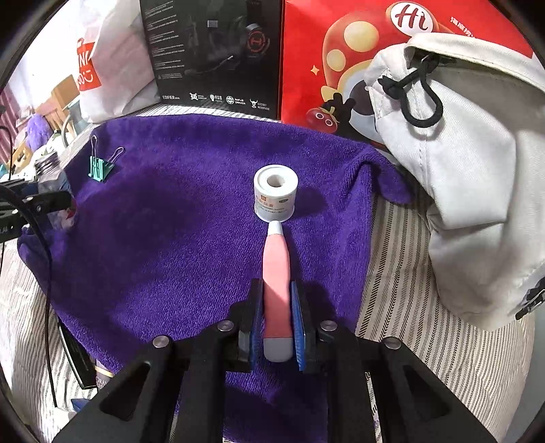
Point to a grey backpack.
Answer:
(460, 153)

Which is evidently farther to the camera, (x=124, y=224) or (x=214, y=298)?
(x=124, y=224)

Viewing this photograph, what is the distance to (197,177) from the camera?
0.568 ft

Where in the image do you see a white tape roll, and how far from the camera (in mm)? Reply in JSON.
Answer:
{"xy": [275, 194], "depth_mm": 127}

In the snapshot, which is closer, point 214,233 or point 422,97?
point 422,97

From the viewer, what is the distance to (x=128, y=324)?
0.11 metres

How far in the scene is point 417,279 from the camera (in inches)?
5.31

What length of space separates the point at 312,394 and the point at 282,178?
0.446ft

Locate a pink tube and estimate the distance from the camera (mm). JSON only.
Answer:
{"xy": [276, 273], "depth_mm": 122}

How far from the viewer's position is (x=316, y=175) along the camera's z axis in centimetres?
16.6

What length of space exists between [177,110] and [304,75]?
202 millimetres

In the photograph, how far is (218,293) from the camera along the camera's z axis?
0.12 metres

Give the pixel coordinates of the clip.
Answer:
[99, 167]

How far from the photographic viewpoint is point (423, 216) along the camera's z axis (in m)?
0.16

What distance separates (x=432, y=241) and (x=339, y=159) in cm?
9.7

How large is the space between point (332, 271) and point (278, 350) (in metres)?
0.06

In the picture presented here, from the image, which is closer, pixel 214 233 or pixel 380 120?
pixel 380 120

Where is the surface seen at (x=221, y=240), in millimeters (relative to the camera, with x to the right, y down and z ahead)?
(-39, 6, 144)

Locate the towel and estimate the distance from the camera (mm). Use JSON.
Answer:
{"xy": [170, 222], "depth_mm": 150}

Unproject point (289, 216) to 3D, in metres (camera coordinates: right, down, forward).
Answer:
(0.009, -0.011, 0.150)

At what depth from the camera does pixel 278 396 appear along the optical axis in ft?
0.31

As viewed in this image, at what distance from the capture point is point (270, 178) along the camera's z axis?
0.14 m
